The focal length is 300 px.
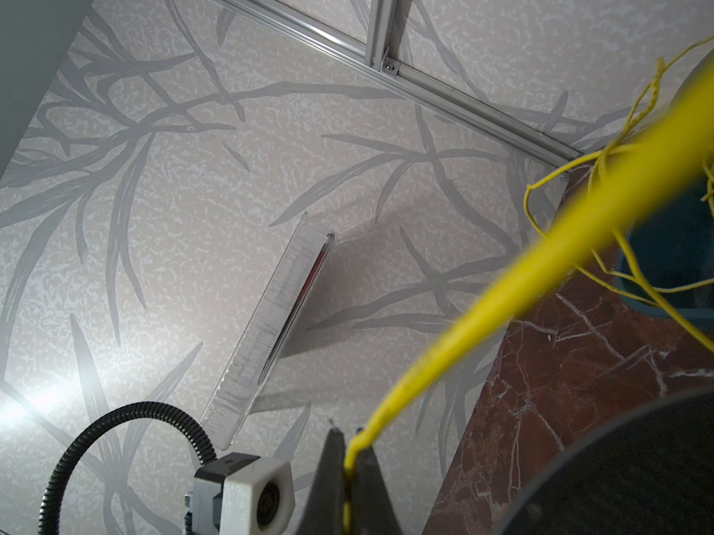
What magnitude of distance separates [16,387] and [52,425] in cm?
9.3

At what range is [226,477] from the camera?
0.487 feet

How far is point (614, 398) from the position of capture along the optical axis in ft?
0.969

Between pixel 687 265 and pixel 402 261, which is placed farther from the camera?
pixel 402 261

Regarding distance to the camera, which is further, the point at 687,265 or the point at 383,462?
the point at 383,462

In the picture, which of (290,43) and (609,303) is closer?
(609,303)

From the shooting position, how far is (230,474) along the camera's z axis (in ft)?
0.494

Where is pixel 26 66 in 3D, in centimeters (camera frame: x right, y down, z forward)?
(-58.2, -33.2, 50.6)

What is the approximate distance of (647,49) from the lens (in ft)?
1.235

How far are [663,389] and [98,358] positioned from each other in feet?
2.574

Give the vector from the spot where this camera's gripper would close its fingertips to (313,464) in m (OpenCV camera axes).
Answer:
(-0.076, 0.289, 0.456)

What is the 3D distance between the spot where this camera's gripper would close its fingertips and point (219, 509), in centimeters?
10.2

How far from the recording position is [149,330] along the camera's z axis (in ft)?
1.777

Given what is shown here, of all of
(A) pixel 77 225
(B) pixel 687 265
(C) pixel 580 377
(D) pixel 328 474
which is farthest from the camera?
(A) pixel 77 225

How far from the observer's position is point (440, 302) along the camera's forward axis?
57.3cm

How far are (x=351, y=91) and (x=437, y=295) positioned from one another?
39.9cm

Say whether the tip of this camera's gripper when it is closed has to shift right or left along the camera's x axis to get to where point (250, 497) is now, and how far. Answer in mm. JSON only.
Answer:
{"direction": "left", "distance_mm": 47}

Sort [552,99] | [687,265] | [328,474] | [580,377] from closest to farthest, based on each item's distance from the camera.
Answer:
[328,474] → [687,265] → [580,377] → [552,99]

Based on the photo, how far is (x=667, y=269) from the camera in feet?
0.877

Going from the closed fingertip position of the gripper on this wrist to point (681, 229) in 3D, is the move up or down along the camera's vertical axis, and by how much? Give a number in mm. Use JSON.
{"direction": "up", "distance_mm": 82}

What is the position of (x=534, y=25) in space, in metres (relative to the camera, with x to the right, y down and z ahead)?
(0.229, -0.294, 0.405)

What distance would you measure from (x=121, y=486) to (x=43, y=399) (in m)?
0.209

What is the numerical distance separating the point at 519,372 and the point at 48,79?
0.943 metres

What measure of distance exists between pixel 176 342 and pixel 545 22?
0.726 m

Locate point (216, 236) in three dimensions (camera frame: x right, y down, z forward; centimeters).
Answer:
(-26.6, -5.3, 55.6)

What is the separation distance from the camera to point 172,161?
1.825ft

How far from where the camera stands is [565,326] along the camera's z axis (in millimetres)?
393
